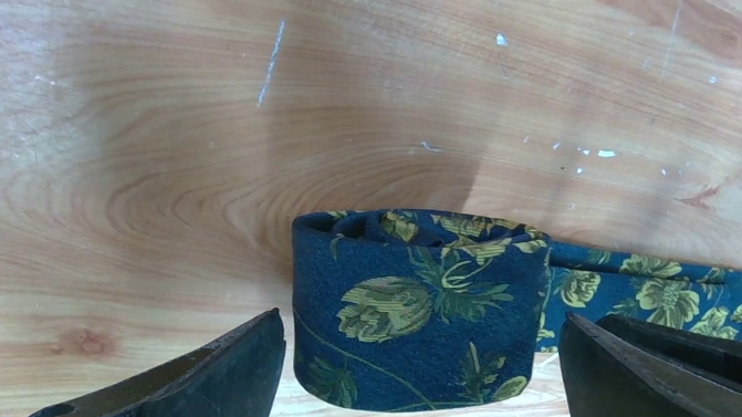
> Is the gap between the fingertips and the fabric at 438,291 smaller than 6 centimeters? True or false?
true
